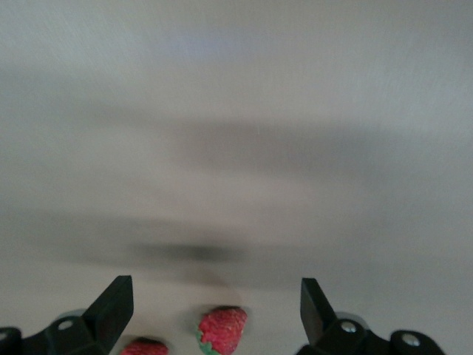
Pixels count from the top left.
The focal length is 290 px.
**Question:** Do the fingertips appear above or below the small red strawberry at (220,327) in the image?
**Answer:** above

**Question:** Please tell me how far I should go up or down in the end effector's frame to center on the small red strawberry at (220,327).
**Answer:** 4.5 centimeters down

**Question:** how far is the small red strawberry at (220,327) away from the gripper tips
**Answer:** 5.2 centimeters

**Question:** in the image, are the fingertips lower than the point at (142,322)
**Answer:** no

